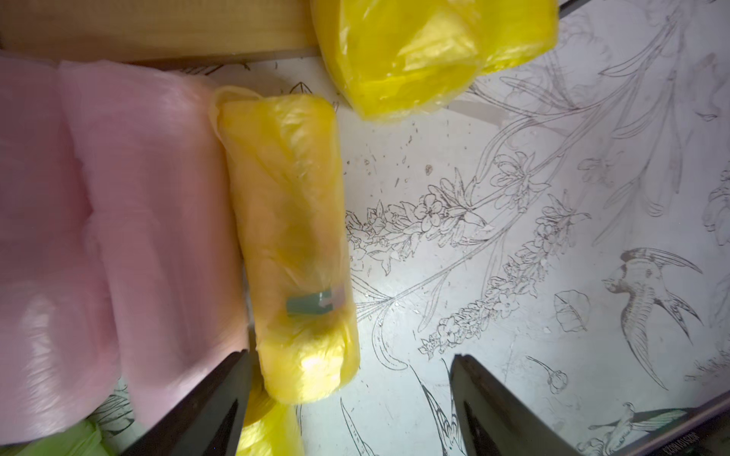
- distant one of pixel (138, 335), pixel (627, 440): pixel (627, 440)
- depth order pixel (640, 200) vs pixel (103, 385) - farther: pixel (640, 200)
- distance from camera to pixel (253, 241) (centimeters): 11
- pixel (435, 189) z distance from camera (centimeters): 17
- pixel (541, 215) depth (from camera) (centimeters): 19
